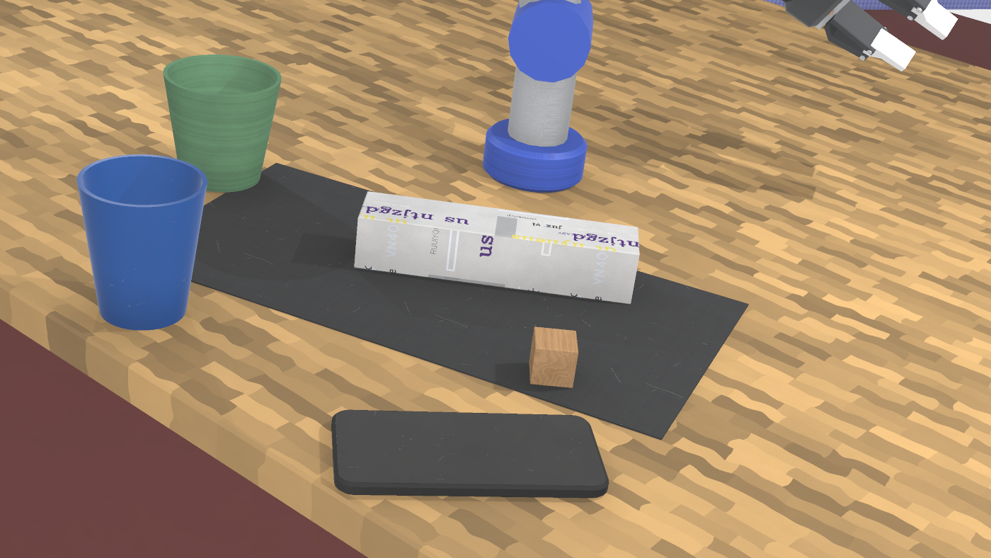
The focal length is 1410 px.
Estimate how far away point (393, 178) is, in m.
1.151
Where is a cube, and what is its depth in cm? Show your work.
Pixel: (553, 357)
Edge pixels: (550, 385), (556, 329)
Size in pixels = √((556 − 550)² + (385 − 329)²) = 56 px
Real size ≈ 3.6 cm
Depth = focal length × real size ÷ size in pixels = 1410 × 3.6 ÷ 56 = 90.6 cm
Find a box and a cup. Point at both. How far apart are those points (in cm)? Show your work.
Box: at (497, 247), depth ≈ 98.8 cm
Cup: at (222, 120), depth ≈ 105.0 cm
Offset across the image ≈ 22.5 cm
Depth offset = 105.0 − 98.8 = 6.2 cm
Total distance = √(offset across the image² + depth offset²) = √(22.5² + 6.2²) = 23.3 cm
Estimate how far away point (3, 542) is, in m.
2.055
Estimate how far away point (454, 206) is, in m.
1.018
